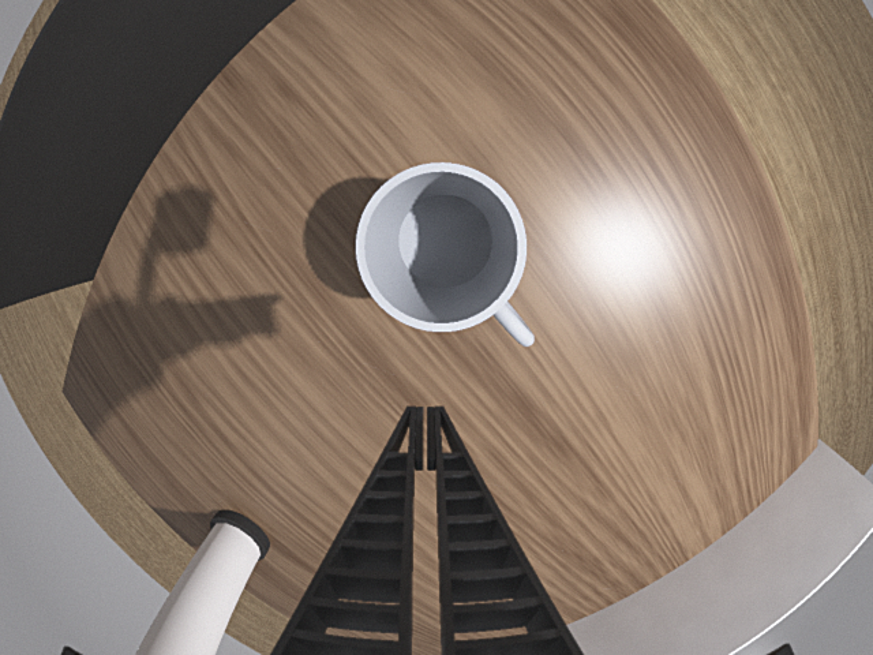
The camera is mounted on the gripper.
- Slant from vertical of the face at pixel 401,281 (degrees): 3
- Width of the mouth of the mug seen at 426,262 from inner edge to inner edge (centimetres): 7.9
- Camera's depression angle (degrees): 73
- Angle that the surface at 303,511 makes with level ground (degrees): 0
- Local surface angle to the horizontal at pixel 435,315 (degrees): 89
